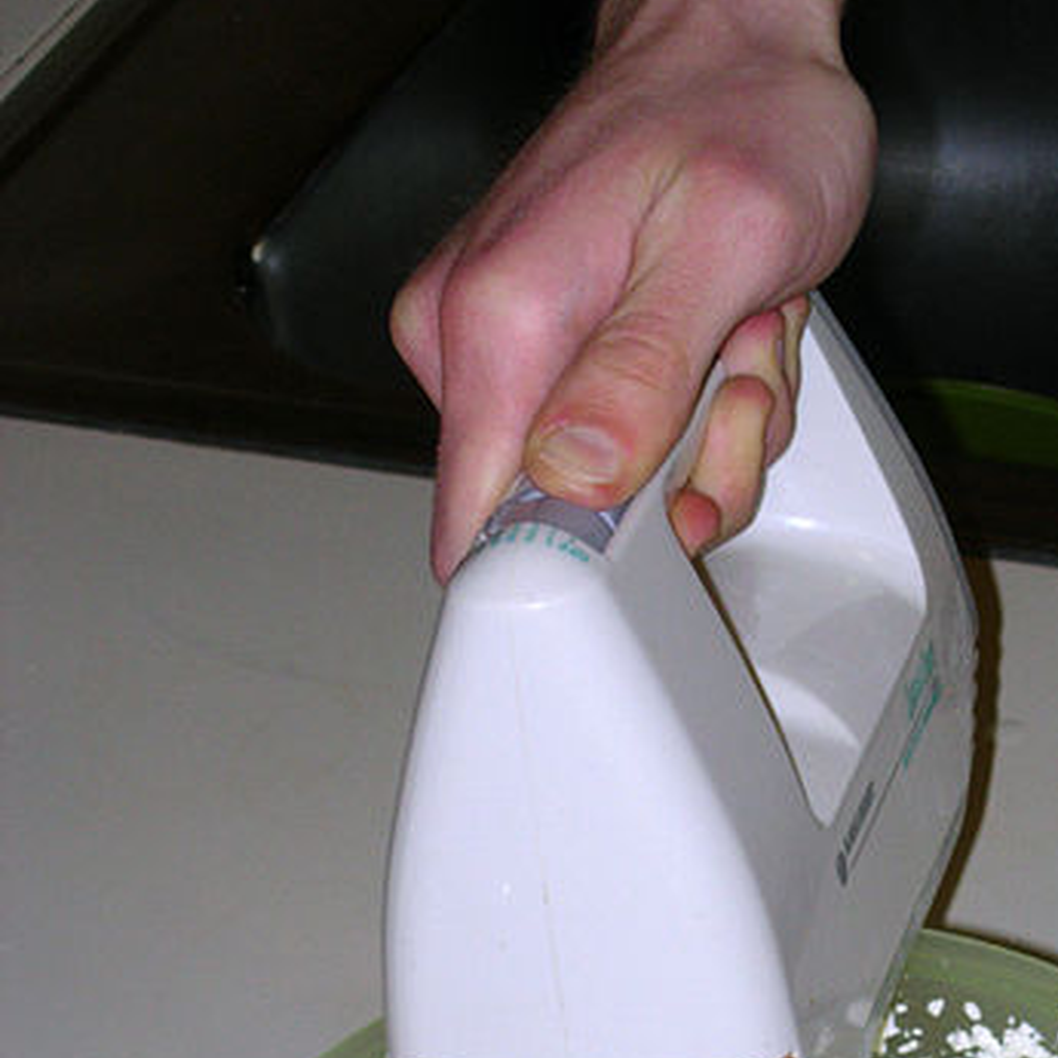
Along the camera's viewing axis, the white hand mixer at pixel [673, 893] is 68.5 centimeters out.
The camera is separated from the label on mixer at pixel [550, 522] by 69.3 centimeters.
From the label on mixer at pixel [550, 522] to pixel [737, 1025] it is 10.4 centimeters.
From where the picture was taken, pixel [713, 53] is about 93.9 centimeters away.
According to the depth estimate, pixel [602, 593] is 67.7 centimeters from the camera.
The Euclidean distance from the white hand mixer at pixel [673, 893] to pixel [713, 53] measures 33.9 centimeters.
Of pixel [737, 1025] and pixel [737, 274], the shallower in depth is pixel [737, 1025].
